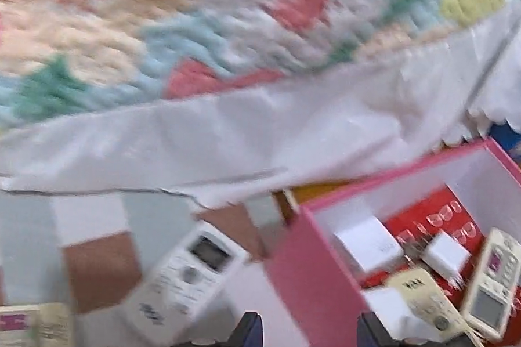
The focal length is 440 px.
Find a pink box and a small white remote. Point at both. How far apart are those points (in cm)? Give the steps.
Pink box: pixel (307, 273), depth ≈ 34.5 cm
Small white remote: pixel (176, 292), depth ≈ 36.1 cm
Offset in the image plane ≈ 11.3 cm
Depth offset = 36.1 − 34.5 = 1.6 cm
Straight-line distance = √(offset in the image plane² + depth offset²) = √(11.3² + 1.6²) = 11.4 cm
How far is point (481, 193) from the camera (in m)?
0.51
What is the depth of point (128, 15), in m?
0.28
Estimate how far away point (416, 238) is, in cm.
47.9
